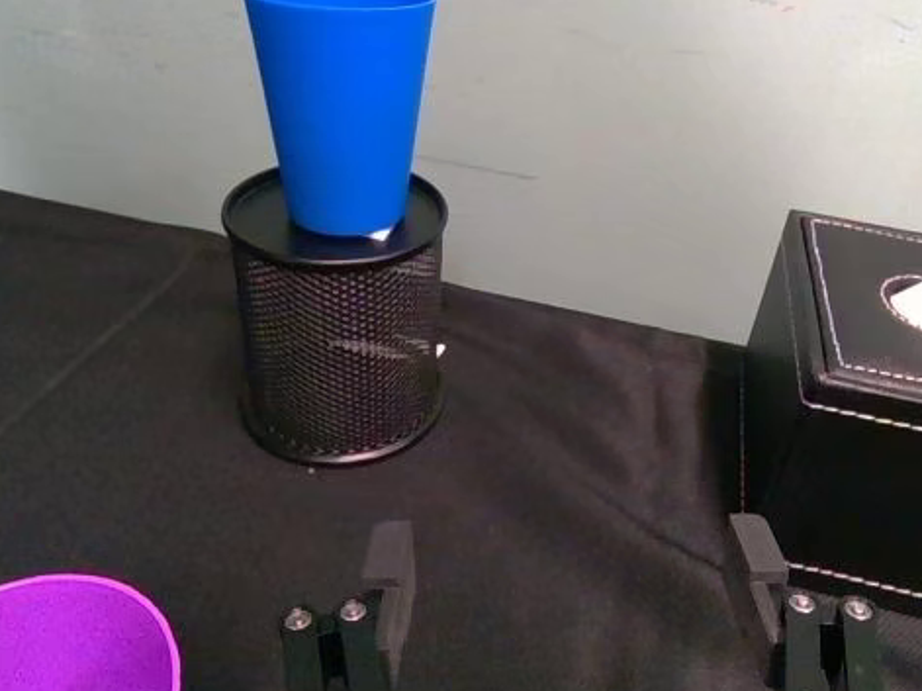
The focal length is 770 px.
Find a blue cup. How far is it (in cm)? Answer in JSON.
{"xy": [339, 38], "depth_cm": 22.8}
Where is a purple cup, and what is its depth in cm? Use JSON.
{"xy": [55, 666], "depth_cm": 17.8}
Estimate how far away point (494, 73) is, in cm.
63.8
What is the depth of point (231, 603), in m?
0.257
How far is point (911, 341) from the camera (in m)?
0.260
